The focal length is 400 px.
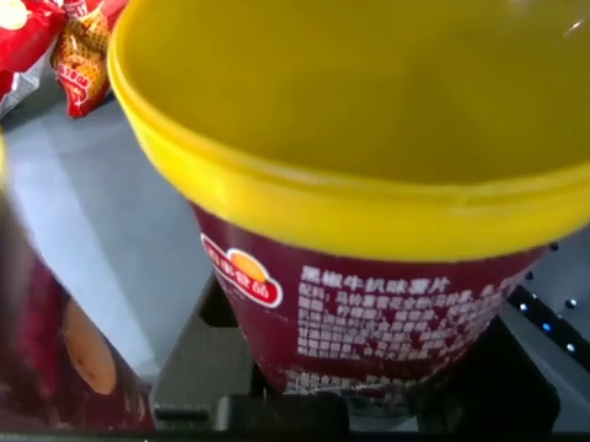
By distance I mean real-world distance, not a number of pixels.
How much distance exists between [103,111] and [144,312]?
0.271 m

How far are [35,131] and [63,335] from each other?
35.7cm

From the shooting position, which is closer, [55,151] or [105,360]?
[105,360]

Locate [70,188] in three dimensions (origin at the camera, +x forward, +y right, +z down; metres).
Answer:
(0.372, -0.209, -0.030)

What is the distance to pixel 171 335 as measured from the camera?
0.926 feet

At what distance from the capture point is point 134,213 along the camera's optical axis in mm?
354

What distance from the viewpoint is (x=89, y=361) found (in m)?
0.169

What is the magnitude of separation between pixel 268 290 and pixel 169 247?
293 mm

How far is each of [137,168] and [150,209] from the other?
0.059m

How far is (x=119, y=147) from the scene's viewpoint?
0.410 m

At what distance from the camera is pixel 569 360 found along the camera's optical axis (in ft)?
0.712

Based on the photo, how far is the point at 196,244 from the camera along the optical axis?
334mm

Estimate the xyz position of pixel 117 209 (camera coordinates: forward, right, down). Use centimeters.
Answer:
(35.7, -15.8, -1.0)

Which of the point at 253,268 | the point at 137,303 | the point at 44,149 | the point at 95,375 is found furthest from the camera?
the point at 44,149

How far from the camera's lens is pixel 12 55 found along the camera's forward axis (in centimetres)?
39.4

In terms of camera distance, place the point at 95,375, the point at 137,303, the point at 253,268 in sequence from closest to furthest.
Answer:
the point at 253,268, the point at 95,375, the point at 137,303

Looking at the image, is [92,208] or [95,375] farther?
[92,208]

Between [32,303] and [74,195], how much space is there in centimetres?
26.4

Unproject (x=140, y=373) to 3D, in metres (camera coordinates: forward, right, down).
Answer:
(0.265, -0.102, 0.101)

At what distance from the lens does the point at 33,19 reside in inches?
15.18

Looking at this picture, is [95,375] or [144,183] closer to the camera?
[95,375]

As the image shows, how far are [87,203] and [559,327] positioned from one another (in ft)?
1.210

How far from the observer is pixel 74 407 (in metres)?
0.146
